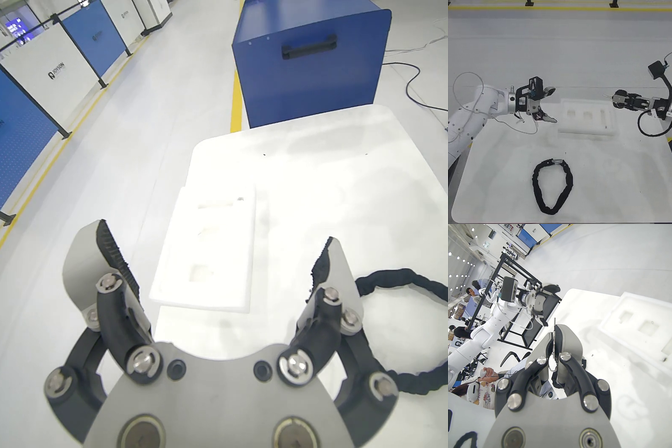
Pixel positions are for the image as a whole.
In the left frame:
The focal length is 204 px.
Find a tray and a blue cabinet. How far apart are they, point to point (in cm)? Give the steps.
Tray: pixel (182, 293), depth ≈ 39.9 cm
Blue cabinet: pixel (309, 63), depth ≈ 54.8 cm
Gap across the image ≈ 67.7 cm
Depth gap = 54.8 - 39.9 = 14.9 cm
Distance = sqrt(gap across the image^2 + depth gap^2) = sqrt(67.7^2 + 14.9^2) = 69.3 cm
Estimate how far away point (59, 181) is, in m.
2.212
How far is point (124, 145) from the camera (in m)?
2.139
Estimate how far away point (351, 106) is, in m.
0.627
